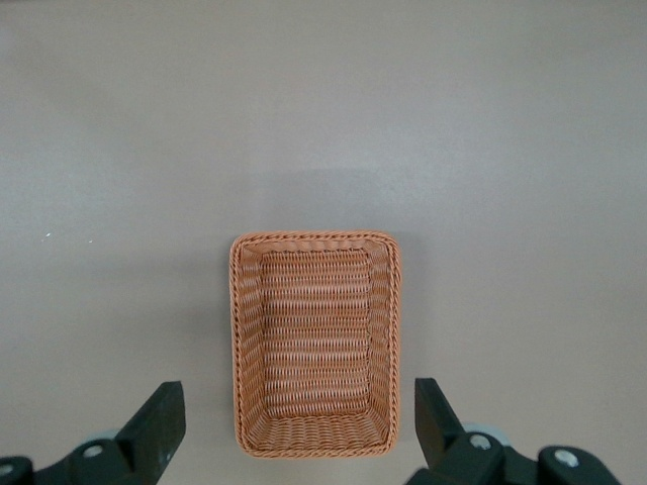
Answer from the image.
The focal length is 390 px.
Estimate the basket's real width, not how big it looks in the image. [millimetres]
241
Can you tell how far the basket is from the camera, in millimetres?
620
